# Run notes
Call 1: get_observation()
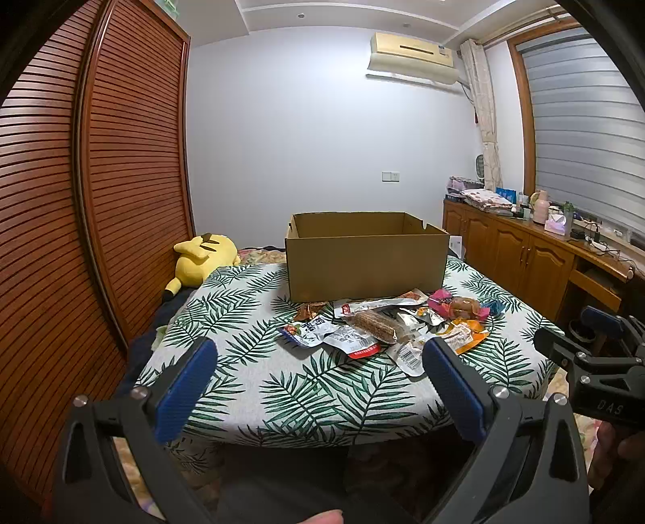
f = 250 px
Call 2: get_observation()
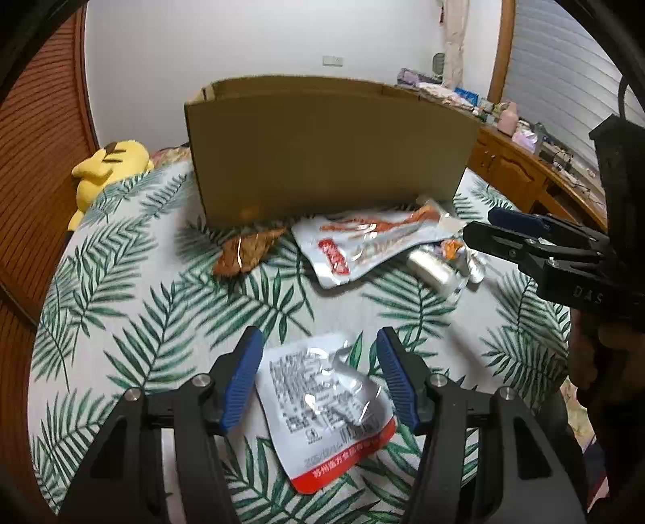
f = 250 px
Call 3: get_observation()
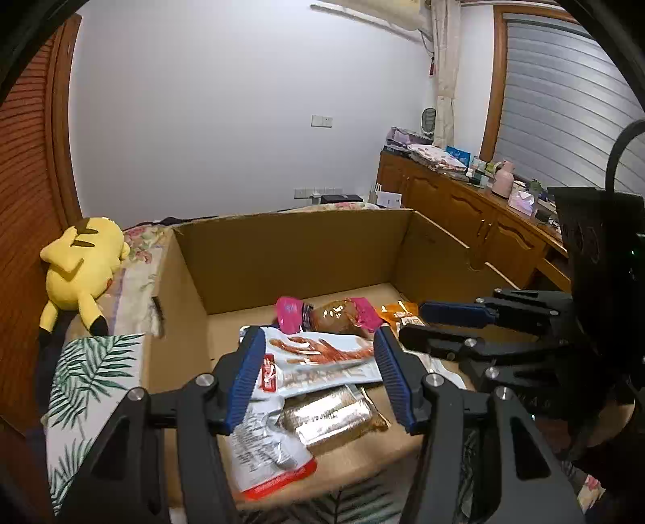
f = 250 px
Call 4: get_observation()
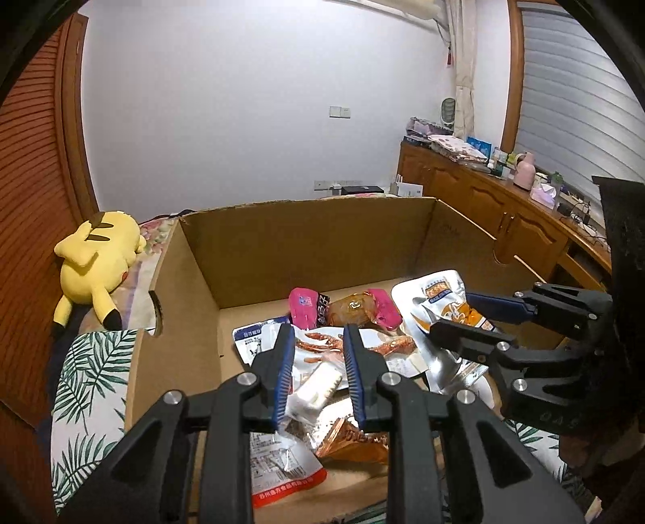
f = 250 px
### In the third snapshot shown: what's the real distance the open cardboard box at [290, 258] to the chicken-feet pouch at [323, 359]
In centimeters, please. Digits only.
12.0

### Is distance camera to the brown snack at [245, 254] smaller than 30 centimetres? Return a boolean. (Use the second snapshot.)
True

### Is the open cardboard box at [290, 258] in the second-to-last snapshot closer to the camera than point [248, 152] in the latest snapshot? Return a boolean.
True

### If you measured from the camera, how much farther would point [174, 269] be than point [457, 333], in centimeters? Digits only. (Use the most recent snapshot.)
4.7

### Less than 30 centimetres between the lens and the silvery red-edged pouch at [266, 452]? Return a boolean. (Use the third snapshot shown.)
True

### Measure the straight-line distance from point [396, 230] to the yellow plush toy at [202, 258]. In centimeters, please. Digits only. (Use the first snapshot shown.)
79.4

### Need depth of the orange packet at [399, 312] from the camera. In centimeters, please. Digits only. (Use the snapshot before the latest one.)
30.8

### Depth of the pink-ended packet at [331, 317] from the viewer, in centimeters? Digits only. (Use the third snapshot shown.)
27.1

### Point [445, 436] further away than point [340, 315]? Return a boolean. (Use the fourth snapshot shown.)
False

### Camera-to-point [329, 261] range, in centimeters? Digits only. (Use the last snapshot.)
28.6

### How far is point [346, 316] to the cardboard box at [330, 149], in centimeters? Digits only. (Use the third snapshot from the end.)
13.7

